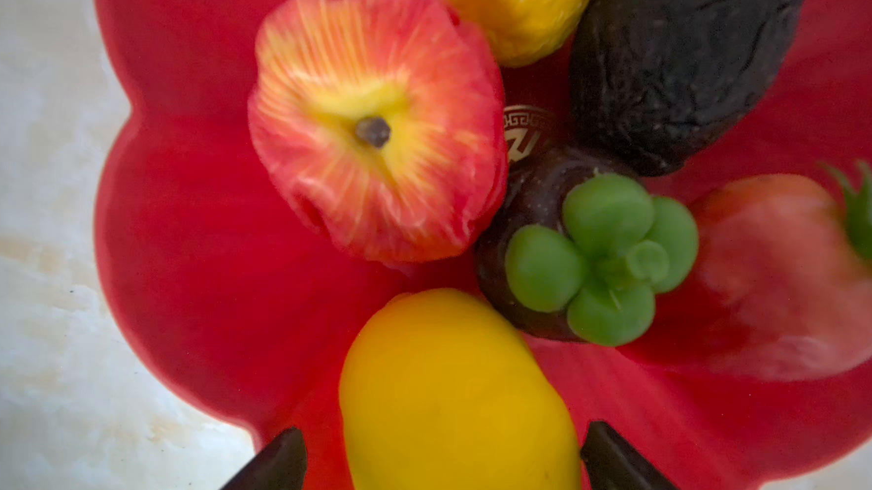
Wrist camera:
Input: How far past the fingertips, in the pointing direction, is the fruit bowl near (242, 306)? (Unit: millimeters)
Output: About 24mm, forward only.
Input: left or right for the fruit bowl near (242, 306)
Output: Left, judging by the image.
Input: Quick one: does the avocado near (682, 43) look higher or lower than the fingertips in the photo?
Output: The avocado near (682, 43) is higher in the photo.
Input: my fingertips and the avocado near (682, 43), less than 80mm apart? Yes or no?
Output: no
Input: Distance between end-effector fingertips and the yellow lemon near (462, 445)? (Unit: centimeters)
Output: 2.1cm in a straight line.
